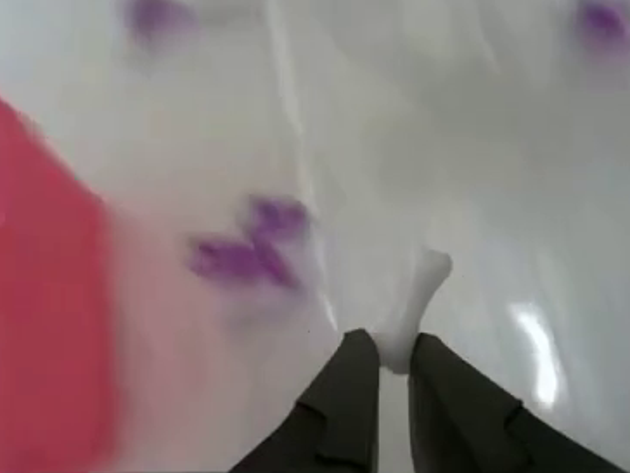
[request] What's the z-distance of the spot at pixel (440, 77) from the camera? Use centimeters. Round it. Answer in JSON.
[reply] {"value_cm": 21}
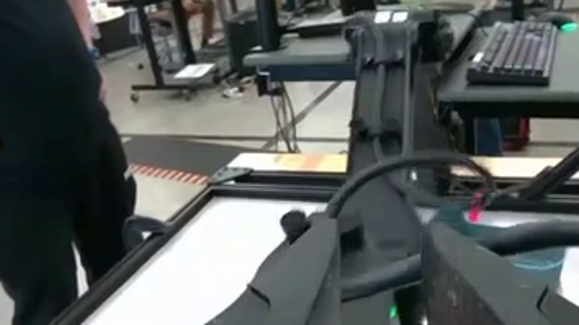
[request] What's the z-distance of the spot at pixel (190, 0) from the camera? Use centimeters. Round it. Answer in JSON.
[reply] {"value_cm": 500}
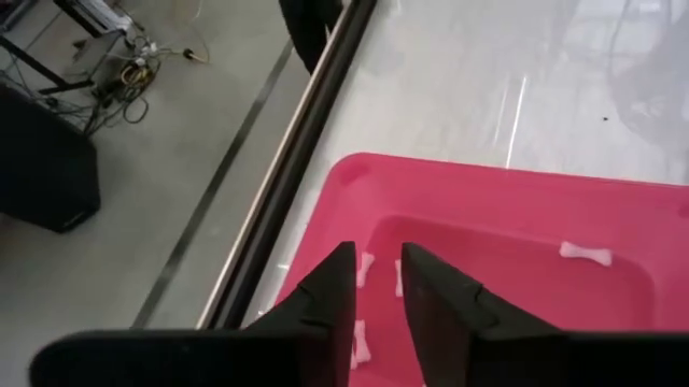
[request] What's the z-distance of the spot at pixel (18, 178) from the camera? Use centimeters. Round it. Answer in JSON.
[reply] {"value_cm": 154}
